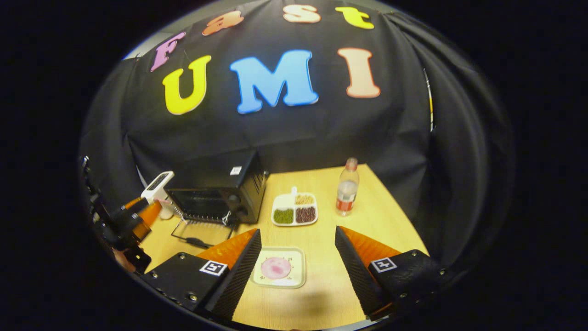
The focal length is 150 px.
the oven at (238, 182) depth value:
14.8 in
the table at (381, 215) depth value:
16.8 in
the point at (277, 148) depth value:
24.9 in
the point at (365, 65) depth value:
16.8 in
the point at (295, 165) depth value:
27.0 in
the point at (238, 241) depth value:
4.5 in
